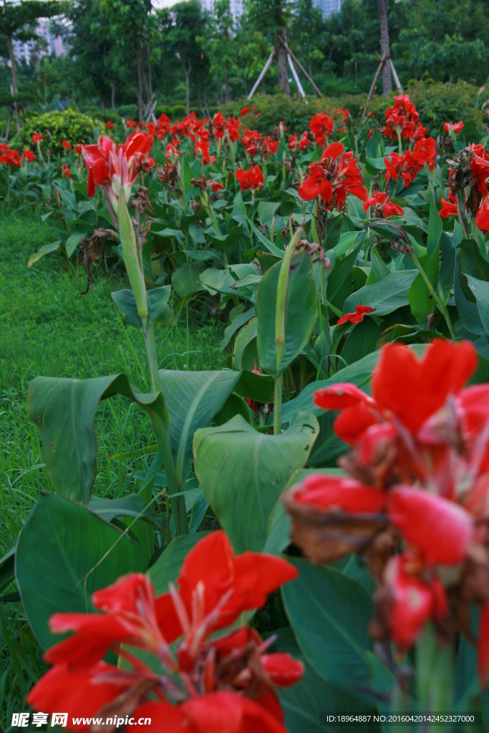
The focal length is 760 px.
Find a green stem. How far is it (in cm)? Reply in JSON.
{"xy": [165, 440], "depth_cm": 149.5}
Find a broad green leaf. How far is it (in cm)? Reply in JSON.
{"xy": [68, 561], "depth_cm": 135.0}
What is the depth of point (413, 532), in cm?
106.0
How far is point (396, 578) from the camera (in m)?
1.061
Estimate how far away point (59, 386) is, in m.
1.449
